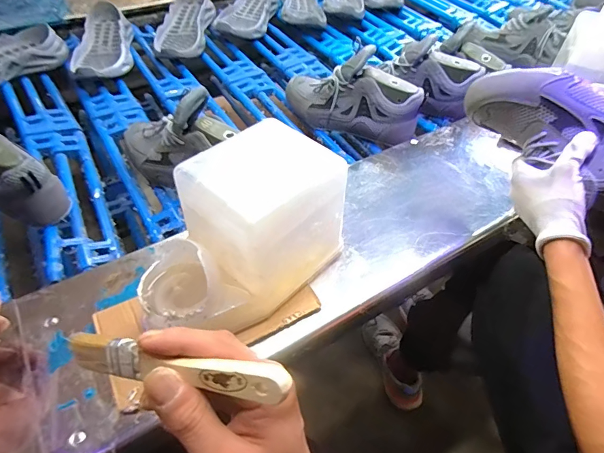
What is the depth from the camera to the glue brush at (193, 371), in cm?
25.4
